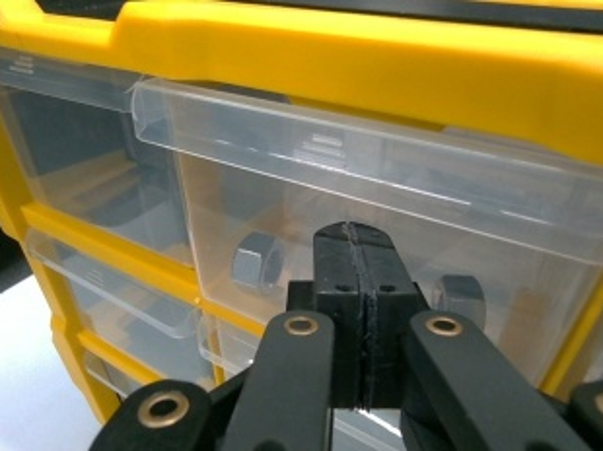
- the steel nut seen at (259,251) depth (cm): 13.8
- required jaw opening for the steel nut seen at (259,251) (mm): 16
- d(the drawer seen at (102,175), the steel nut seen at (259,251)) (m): 0.087
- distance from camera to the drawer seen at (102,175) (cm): 17.7
